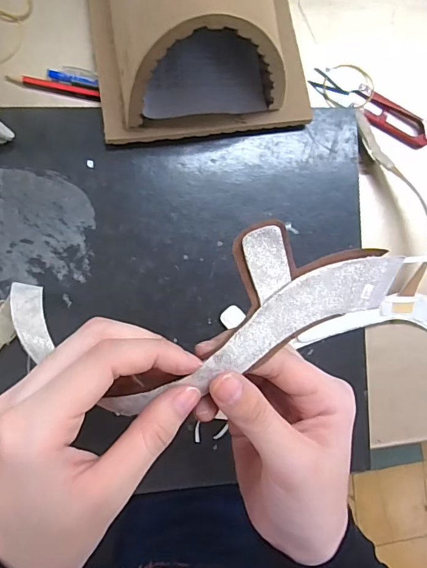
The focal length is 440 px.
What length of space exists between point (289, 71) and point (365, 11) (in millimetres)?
108

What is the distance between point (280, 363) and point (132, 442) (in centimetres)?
7.6

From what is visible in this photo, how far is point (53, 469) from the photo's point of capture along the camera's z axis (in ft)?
0.543

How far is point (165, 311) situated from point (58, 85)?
20.2 cm

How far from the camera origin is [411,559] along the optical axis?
44.24 inches

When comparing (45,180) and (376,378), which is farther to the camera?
(376,378)

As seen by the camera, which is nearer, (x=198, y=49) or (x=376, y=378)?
(x=198, y=49)

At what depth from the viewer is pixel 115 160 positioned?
0.335 m

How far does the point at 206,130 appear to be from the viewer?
335mm

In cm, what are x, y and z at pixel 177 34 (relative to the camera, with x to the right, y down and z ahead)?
(-2.0, -13.8, 24.0)

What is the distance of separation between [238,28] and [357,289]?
0.520ft

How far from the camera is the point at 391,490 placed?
1.122 meters

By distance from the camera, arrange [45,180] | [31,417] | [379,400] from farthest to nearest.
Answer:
[379,400]
[45,180]
[31,417]

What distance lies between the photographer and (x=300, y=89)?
0.346 metres

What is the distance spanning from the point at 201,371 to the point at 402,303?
24.0 cm

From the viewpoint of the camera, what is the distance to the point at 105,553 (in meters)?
0.341

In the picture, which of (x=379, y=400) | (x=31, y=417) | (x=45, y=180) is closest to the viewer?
(x=31, y=417)

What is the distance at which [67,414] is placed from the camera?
166mm

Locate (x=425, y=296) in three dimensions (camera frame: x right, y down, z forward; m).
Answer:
(0.186, 0.011, 0.384)

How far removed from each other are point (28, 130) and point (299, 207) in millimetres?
217

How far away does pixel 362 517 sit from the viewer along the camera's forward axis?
1.095 metres

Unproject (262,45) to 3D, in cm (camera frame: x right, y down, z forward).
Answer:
(2.9, -14.3, 26.0)

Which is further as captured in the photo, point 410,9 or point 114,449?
point 410,9
